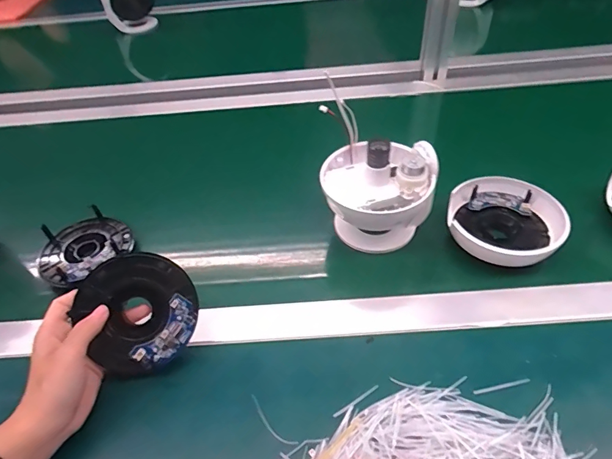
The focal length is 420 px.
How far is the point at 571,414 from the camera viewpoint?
1.092ft

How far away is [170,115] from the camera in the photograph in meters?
0.739

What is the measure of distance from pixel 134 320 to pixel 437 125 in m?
0.650

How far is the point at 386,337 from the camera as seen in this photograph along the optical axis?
39.2cm

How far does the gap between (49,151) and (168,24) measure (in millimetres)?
548

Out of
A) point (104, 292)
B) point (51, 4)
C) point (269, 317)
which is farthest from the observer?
point (51, 4)

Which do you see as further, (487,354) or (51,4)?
(51,4)

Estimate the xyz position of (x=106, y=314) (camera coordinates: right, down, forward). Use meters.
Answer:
(-0.173, 0.074, 0.361)

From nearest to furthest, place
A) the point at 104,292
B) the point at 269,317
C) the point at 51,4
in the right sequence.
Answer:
1. the point at 104,292
2. the point at 269,317
3. the point at 51,4

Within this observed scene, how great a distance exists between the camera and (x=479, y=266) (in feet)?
1.529

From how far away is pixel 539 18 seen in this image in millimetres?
1238

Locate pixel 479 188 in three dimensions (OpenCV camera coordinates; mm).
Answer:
(202, -47, 484)

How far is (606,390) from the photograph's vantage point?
34.7cm

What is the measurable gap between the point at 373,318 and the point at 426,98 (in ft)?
1.737

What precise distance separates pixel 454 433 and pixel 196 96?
0.685 m

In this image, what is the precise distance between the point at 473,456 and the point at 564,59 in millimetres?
772

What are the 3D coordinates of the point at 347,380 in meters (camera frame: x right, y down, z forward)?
(0.036, 0.132, 0.362)

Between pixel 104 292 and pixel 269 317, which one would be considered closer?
pixel 104 292

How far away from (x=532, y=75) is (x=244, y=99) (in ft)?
1.730

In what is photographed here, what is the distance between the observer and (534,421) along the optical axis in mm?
329

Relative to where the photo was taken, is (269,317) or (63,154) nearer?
(269,317)

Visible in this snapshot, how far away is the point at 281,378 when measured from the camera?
36.5 centimetres

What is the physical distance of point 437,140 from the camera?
813 millimetres
